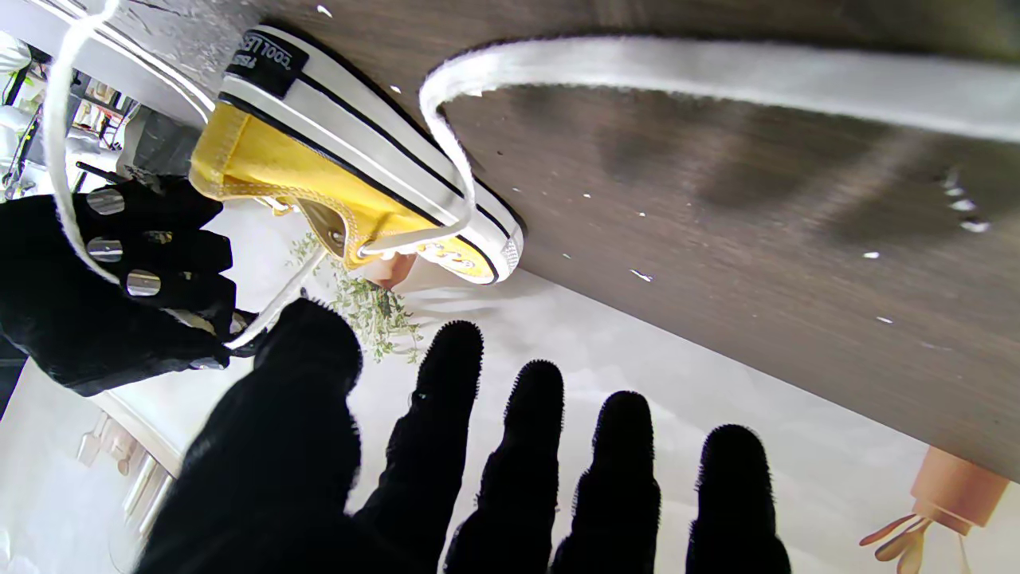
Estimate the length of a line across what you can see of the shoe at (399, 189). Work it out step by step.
True span ~ 18.1 cm
Opposite edges: (219, 96), (520, 252)
Span in the image = sqrt((520 - 219)**2 + (252 - 96)**2) = 339 px
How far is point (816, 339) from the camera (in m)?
0.243
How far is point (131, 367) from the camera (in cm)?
18.9
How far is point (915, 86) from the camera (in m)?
0.063
